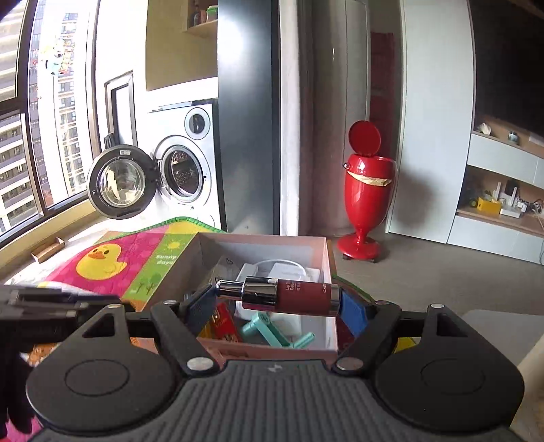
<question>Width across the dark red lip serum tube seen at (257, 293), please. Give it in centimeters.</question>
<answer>1.9 cm</answer>
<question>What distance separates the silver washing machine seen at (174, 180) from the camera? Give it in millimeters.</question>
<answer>1630 mm</answer>
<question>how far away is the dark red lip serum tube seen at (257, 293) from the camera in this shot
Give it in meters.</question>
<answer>0.139 m</answer>
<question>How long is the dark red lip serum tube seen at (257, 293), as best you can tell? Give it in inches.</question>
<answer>2.7 in</answer>
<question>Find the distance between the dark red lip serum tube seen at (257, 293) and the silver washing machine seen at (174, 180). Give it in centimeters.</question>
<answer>168.4 cm</answer>
